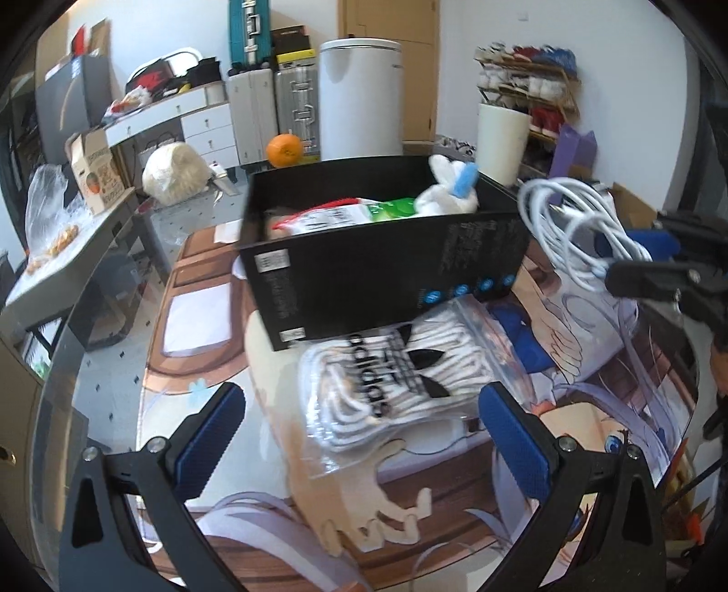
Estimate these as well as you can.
(1) Not the pixel distance, the real one: how far is the surface at (256,121) from the surface at (300,84)? A rough figure will do.
Solution: 378 millimetres
(2) Check the photo: how much farther is the surface at (256,121) than the surface at (533,375)? A rough figure will do.
Solution: 1300 millimetres
(3) Depth of the surface at (172,250) from the viewer? A rough figure will do.
Solution: 257 millimetres
(4) Given the surface at (300,84) and the surface at (542,324), return the one farther from the camera.
Solution: The surface at (300,84)
(5) How do the surface at (588,223) and the surface at (432,177) compare, which is closer to the camera?
Solution: The surface at (588,223)
